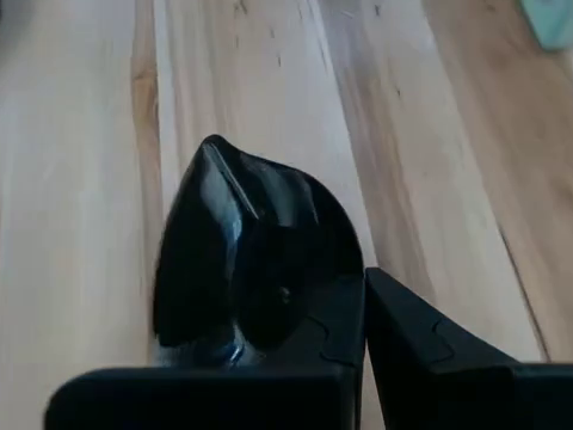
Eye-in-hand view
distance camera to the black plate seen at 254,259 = 0.122 m
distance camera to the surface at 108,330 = 0.171 m
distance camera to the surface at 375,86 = 0.159 m
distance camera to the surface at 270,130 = 0.171 m
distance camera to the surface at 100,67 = 0.220 m
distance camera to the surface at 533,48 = 0.140 m
